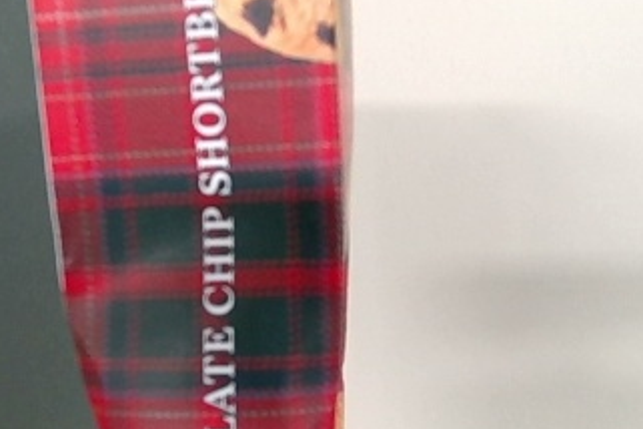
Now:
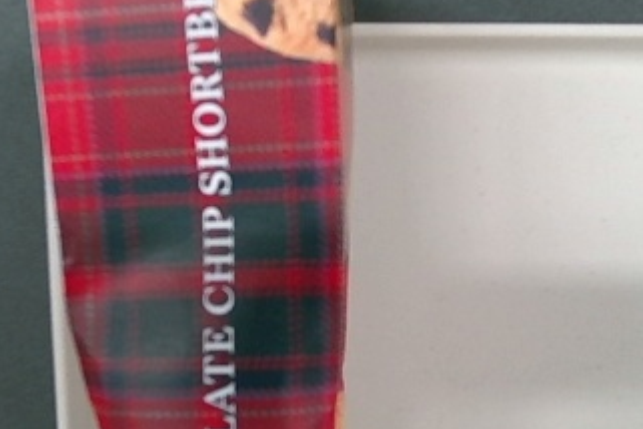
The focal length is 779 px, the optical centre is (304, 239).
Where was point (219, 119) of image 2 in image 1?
moved
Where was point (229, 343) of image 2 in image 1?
moved
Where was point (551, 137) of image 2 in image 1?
[448, 20]
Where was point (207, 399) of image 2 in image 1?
moved
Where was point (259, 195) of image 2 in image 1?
moved
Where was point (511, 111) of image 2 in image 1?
[424, 4]
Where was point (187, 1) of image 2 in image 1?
moved
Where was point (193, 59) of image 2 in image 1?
moved
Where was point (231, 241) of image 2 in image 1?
moved
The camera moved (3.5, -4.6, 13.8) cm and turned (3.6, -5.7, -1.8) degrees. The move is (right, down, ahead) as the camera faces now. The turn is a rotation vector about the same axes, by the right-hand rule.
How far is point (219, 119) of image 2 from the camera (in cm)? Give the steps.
In image 1: it moved, so can't triangulate
Depth by eye ≈ 9.5 cm
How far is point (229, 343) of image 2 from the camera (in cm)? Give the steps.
In image 1: it moved, so can't triangulate
Depth by eye ≈ 10.0 cm
